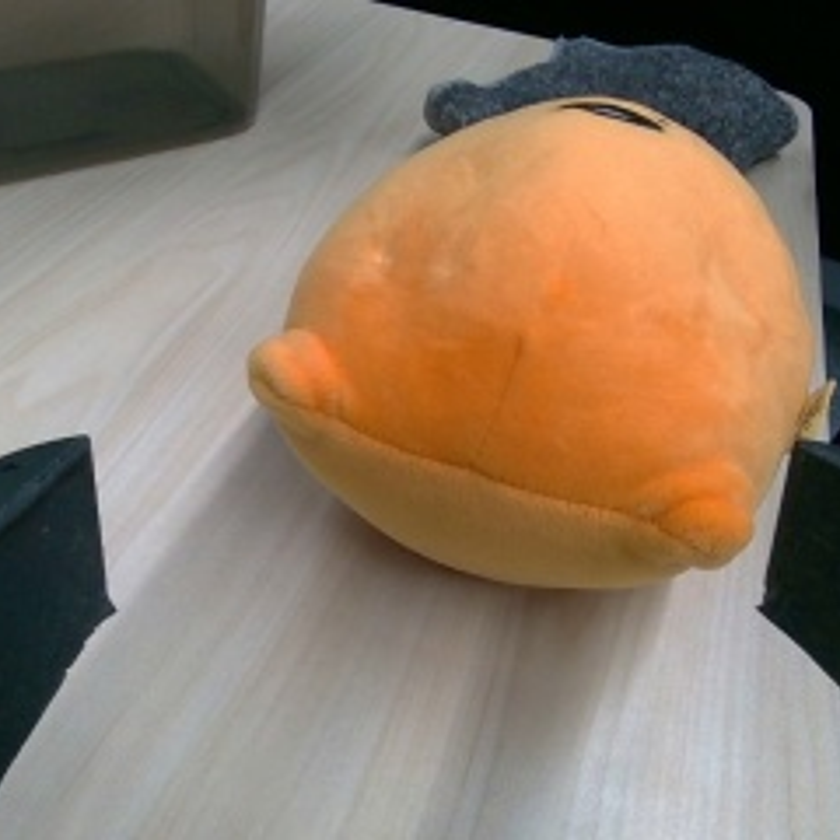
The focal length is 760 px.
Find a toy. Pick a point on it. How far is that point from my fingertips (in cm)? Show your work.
Where the fingertips would meet: at (436, 463), depth ≈ 11.2 cm
Toy: at (621, 78), depth ≈ 38.5 cm
Ahead = object depth − fingertip depth = 38.5 − 11.2 = 27.3 cm
Right of the fingertips ≈ 12.1 cm
Down from the fingertips ≈ -18.0 cm
Distance = √(ahead² + right² + down²) = √(27.3² + 12.1² + (-18.0)²) = 34.9 cm
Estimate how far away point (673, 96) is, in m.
0.366
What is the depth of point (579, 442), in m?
0.146
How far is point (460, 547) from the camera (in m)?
0.170
